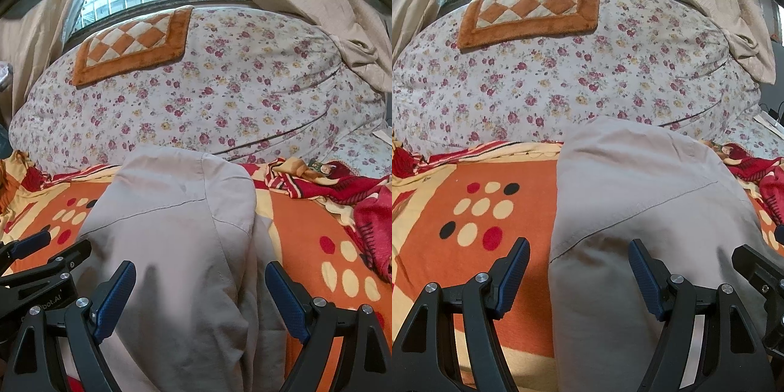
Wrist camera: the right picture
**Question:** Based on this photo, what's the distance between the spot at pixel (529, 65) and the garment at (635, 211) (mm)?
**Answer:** about 446 mm

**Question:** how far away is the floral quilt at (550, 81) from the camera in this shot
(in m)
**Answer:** about 0.385 m

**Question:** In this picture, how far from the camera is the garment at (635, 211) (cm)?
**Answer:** about 14.9 cm

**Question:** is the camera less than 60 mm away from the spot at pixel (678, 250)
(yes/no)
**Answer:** no

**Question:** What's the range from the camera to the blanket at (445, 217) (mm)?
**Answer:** about 222 mm

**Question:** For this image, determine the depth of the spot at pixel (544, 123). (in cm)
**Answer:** about 40.1 cm

